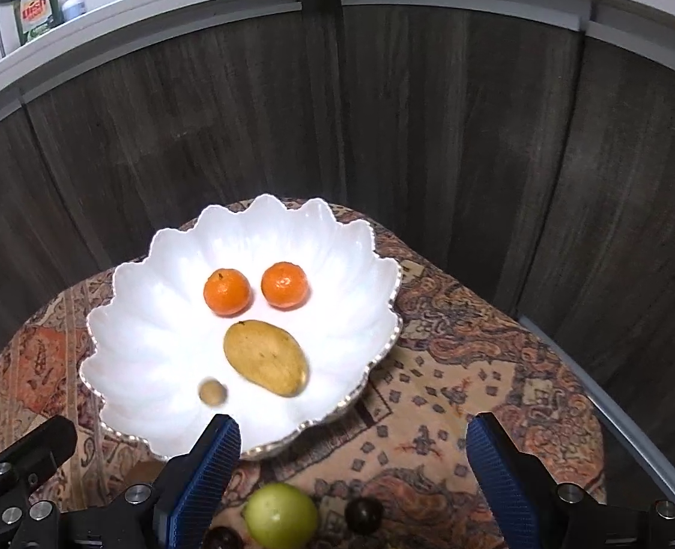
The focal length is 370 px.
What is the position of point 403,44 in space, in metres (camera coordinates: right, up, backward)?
(0.072, 0.270, -0.368)

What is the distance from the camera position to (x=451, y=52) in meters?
0.32

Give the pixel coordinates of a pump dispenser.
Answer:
[72, 1]

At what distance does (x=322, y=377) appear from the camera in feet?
0.97

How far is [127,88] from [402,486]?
0.54 meters

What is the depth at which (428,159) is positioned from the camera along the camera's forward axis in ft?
1.40

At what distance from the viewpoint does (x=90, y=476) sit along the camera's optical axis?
0.785 feet

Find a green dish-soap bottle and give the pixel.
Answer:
(36, 11)

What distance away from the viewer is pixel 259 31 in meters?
0.43

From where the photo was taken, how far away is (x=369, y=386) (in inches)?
11.40

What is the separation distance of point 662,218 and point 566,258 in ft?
0.38

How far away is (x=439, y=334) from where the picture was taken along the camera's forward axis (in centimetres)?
32.6

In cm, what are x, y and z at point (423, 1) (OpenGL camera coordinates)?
(8.5, 29.3, -30.8)

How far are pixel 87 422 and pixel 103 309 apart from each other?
0.11m

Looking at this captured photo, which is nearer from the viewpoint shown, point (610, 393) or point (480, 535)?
point (480, 535)

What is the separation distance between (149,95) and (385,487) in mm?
516

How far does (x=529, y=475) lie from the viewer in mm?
72

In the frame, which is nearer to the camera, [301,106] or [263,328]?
[263,328]

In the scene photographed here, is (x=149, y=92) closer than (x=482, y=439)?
No
